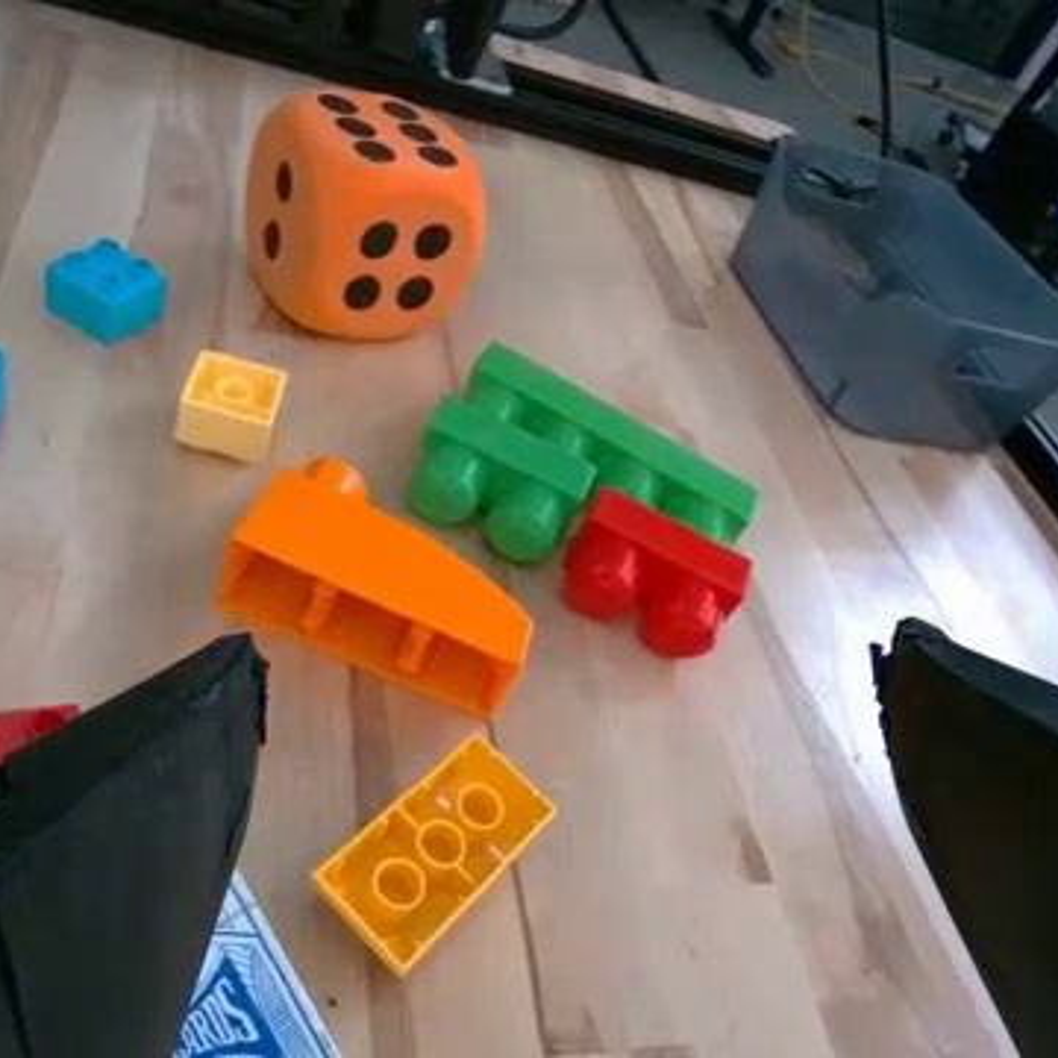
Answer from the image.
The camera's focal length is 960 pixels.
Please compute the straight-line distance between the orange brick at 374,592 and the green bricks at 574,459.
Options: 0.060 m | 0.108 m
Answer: 0.108 m
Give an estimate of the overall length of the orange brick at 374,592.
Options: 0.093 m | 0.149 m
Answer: 0.093 m
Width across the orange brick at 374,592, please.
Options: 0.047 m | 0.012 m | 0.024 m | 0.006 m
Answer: 0.047 m
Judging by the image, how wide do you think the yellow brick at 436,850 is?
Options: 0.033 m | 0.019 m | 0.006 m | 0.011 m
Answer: 0.033 m
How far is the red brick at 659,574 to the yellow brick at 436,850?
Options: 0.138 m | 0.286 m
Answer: 0.138 m
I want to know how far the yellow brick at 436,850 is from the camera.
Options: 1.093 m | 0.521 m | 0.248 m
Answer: 0.248 m
